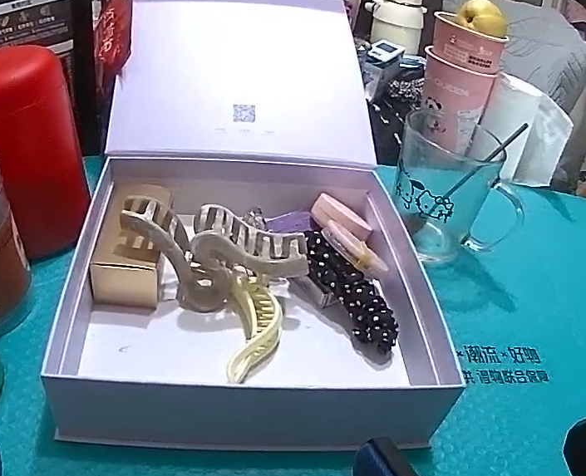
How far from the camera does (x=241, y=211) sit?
43.0 centimetres

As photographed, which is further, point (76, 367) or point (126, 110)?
point (126, 110)

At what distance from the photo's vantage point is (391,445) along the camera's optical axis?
10.7 centimetres

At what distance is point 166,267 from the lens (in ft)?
1.210

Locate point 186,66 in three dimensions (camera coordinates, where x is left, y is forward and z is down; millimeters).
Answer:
(89, 433, -156)

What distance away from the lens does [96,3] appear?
23.95 inches

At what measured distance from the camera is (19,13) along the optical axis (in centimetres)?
36.2

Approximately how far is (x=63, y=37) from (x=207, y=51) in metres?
0.130

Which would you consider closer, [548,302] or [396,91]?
[548,302]

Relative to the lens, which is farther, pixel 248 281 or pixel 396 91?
pixel 396 91

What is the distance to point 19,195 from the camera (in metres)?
0.320

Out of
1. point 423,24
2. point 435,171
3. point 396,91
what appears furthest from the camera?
point 423,24

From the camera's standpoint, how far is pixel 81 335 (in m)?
0.296

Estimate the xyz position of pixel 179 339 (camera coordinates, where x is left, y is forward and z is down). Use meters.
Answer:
(0.072, 0.318, 0.065)

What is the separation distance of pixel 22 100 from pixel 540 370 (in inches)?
16.44

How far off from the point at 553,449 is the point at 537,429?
0.019 meters

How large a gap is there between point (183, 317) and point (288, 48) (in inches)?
10.92

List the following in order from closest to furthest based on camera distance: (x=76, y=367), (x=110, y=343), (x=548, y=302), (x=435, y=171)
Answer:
(x=76, y=367) → (x=110, y=343) → (x=435, y=171) → (x=548, y=302)

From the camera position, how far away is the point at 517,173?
1.896 ft

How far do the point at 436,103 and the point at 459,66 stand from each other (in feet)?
0.175

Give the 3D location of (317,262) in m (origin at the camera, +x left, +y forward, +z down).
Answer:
(-0.017, 0.352, 0.016)

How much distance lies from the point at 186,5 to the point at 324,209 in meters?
0.255

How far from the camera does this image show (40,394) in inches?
10.49
